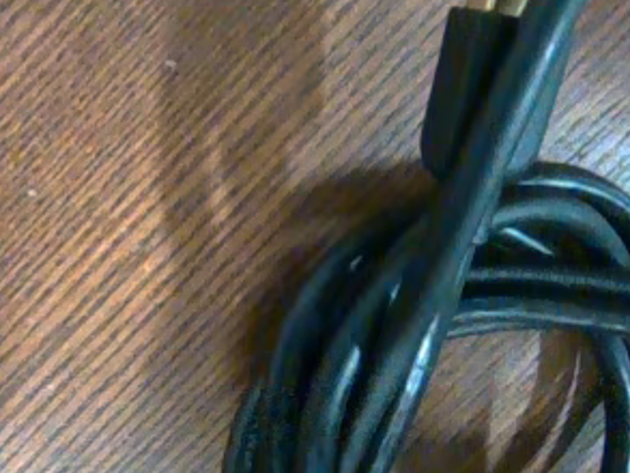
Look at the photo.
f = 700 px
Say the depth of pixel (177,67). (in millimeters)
107 millimeters
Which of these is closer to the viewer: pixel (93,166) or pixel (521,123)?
Pixel (521,123)
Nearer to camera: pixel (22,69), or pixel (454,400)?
Pixel (22,69)
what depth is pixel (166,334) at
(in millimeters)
113 millimeters
